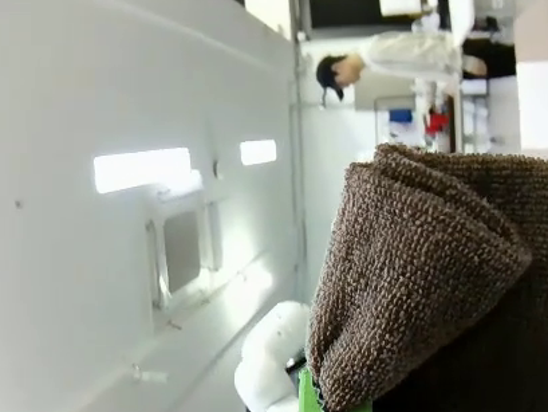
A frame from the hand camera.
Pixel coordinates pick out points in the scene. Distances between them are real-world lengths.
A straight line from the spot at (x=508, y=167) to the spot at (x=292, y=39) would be 626 centimeters long.
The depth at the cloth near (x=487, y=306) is 10 centimeters.
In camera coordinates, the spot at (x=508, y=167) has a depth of 12 centimeters.
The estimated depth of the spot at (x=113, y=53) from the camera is 254 centimeters.
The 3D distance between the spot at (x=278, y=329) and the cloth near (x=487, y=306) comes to 92 centimeters.
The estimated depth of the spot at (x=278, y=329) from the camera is 100 centimeters.
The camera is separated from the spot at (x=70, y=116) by 219 centimeters.
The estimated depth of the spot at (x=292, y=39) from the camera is 601 centimeters.
